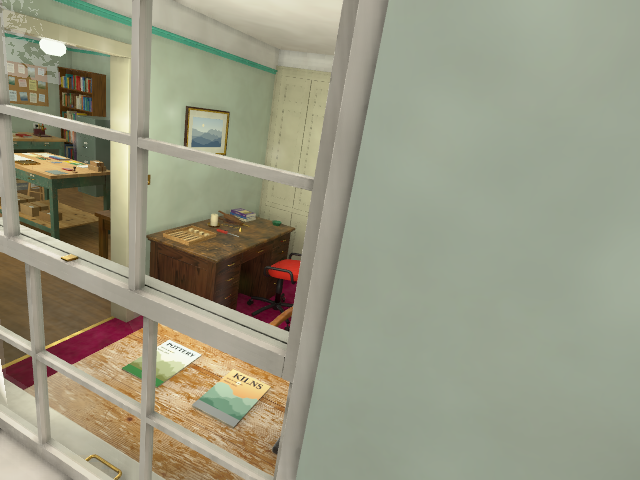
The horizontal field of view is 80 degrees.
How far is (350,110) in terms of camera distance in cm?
44.5

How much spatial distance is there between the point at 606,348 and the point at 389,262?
0.747 ft

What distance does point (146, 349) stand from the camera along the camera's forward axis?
85.6 cm

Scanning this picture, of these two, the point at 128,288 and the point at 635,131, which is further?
the point at 128,288

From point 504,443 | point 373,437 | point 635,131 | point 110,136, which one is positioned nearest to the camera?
point 635,131

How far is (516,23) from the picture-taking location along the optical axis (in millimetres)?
347

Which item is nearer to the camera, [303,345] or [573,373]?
[573,373]

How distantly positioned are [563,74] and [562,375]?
0.297 meters

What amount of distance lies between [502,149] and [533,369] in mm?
235

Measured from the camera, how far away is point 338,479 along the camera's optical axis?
1.800ft

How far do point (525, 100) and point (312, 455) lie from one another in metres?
0.530

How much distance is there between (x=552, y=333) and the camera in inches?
15.44

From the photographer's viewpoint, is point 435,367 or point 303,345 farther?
point 303,345

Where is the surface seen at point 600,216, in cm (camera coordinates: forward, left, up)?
(35.4, -26.0, 2.2)

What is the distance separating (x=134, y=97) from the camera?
0.659 metres

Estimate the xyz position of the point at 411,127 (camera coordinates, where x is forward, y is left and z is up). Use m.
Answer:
(0.403, -0.097, 0.119)

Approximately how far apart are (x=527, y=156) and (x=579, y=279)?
130mm

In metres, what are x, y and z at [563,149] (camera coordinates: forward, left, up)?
(0.354, -0.226, 0.084)

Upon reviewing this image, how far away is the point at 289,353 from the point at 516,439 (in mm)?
347

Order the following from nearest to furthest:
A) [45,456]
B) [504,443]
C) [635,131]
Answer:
[635,131] → [504,443] → [45,456]

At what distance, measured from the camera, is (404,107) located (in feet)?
1.317

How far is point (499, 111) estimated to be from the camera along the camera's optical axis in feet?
1.206

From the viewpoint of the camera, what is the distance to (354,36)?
0.425 metres
